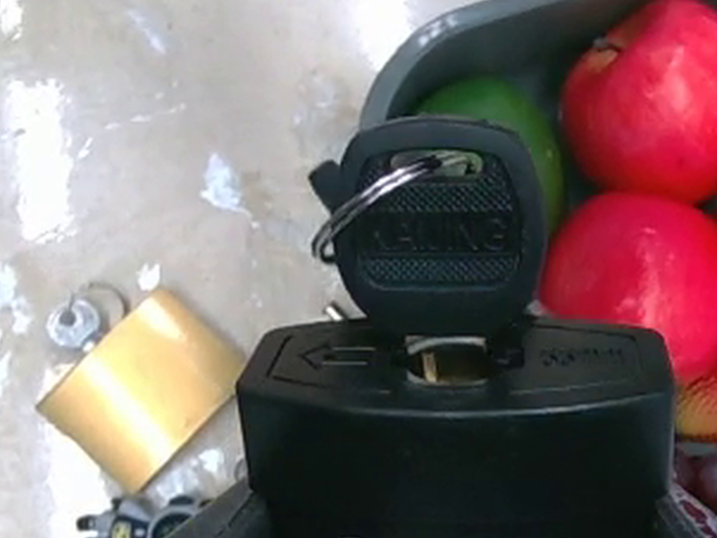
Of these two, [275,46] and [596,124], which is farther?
[275,46]

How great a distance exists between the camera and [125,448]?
0.360 m

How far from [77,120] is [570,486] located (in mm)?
328

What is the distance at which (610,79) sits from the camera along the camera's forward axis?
1.130 ft

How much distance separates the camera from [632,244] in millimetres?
326

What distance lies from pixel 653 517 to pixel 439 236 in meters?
0.048

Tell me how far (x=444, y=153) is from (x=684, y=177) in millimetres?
258

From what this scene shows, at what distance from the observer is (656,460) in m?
0.115

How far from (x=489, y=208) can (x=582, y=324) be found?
28 millimetres

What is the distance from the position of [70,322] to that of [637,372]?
0.992ft

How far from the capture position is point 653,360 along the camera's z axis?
4.74 inches

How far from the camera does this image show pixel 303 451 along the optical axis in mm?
118

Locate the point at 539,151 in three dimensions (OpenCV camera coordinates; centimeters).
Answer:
(6.7, -4.3, 34.5)

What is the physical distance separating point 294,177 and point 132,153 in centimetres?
6.5

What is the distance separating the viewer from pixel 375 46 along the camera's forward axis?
1.346 ft

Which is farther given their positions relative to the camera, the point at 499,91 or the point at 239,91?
the point at 239,91

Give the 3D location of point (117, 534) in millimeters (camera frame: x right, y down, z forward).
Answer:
(-90, 100, 356)

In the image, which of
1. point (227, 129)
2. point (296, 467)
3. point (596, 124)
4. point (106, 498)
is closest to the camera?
point (296, 467)

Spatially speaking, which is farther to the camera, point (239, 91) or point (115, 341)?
point (239, 91)

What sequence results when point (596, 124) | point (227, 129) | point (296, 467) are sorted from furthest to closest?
point (227, 129), point (596, 124), point (296, 467)

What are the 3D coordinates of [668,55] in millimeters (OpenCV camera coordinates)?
(111, -77, 336)

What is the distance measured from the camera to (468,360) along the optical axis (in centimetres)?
12.1

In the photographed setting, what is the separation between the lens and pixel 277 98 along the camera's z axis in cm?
40.4
